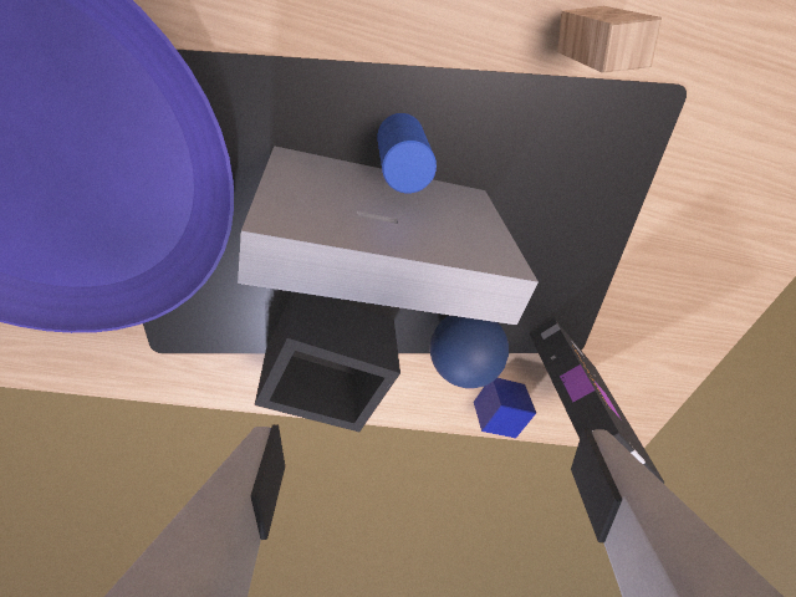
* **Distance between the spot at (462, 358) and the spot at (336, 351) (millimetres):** 84 millimetres
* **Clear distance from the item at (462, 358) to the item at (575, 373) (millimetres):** 29 millimetres
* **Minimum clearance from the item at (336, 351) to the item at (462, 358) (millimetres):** 25 millimetres
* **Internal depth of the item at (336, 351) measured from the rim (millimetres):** 49 millimetres
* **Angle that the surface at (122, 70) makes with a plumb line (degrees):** 90°
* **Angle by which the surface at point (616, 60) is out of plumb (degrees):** 90°
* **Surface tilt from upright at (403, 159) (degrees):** 90°
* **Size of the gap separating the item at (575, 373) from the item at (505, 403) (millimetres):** 33 millimetres
